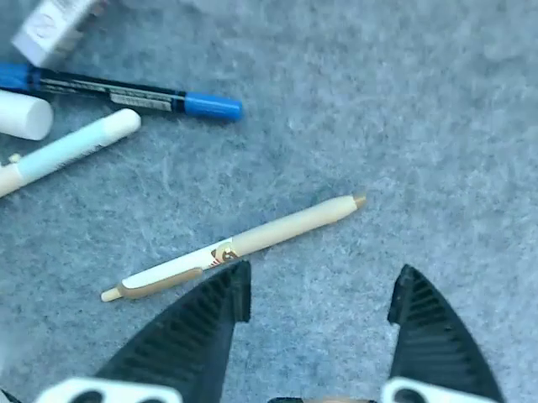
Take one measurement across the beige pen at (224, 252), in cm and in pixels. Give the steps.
Physical span ≈ 14.6 cm
Edges: (101, 300), (365, 198)
Span in pixels = √((365 − 101)² + (300 − 198)²) = 283 px
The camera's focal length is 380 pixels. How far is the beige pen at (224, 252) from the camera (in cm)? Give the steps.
Distance from the camera = focal length × physical span ÷ span in pixels = 380 × 14.6 ÷ 283 = 19.6 cm
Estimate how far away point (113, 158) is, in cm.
18.9
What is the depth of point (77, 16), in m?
0.165
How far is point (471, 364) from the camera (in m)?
0.085
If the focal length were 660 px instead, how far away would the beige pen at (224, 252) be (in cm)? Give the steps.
Distance from the camera = focal length × physical span ÷ span in pixels = 660 × 14.6 ÷ 283 = 34.0 cm
